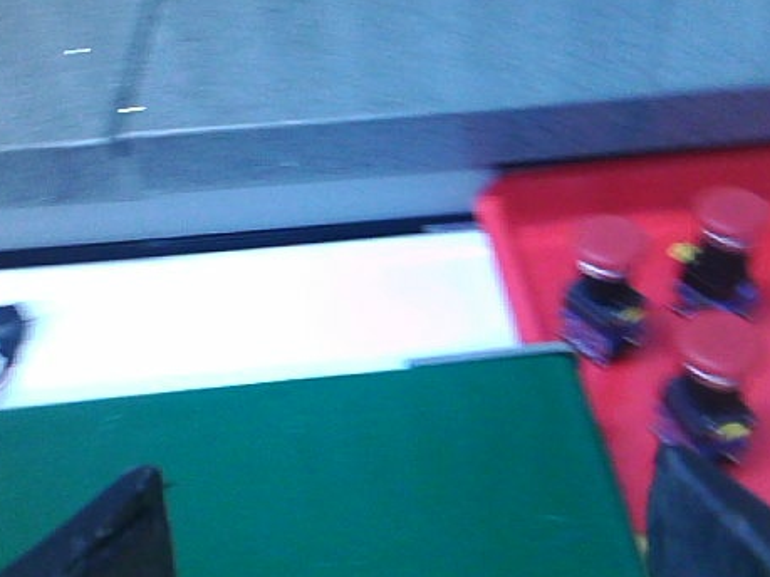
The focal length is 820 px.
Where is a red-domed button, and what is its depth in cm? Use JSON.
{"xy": [718, 343], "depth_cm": 35.8}
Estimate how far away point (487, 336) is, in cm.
47.7
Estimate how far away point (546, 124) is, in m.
0.483
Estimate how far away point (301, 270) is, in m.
0.522
